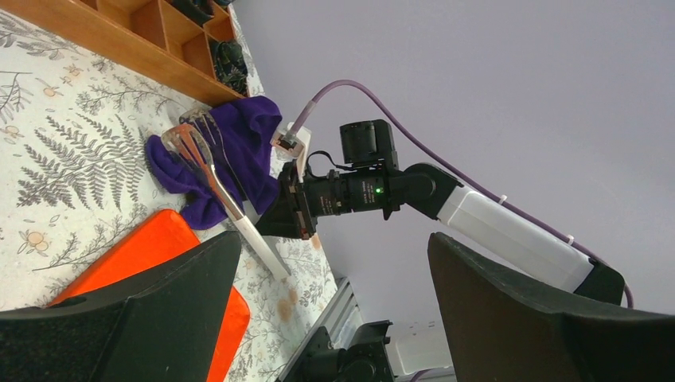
<question>In the photo, does the purple cloth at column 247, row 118 appear to the left of the hand? True or false?</question>
<answer>True</answer>
<question>How far does the wooden organiser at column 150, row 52 sit to either side of the jaws? Use inches. Just the number. Count right as positive.</question>
<answer>-8.5</answer>
<question>How far past the fingertips, in the pointing direction, is the purple cloth? Use inches. Just the number.</question>
<answer>13.5</answer>
